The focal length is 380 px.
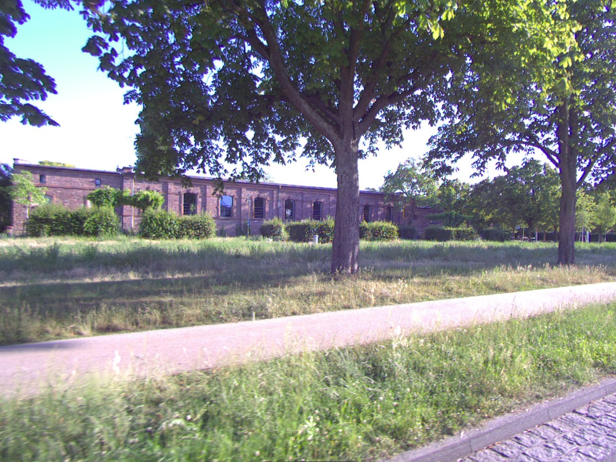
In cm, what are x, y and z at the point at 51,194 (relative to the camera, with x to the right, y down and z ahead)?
(-2525, -345, 3830)

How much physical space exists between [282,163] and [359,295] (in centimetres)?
611

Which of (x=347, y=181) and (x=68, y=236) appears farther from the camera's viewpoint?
(x=68, y=236)

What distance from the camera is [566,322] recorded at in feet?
18.3

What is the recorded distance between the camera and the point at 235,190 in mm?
46936

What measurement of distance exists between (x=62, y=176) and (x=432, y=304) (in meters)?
41.9

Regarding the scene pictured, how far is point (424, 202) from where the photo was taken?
53133 mm

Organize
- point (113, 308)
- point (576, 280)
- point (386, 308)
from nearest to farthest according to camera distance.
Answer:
point (113, 308) → point (386, 308) → point (576, 280)

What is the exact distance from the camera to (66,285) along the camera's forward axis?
8.11m

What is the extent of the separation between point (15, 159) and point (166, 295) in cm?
3972

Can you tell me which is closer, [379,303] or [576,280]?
[379,303]

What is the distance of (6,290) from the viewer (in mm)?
7490

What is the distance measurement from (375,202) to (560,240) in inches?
1708

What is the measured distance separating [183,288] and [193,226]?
23.9 meters

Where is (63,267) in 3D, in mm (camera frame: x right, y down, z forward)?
(-6426, 928, 10226)

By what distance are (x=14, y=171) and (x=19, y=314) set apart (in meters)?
39.8

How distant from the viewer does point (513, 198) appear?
54723mm

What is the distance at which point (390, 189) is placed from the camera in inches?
2161

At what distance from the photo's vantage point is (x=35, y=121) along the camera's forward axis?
6.51 metres

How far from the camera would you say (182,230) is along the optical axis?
2995 cm

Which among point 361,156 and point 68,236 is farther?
point 68,236

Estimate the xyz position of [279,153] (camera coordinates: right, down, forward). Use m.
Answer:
(-0.90, -2.42, 12.29)

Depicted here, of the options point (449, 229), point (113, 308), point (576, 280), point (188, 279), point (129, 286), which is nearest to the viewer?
point (113, 308)
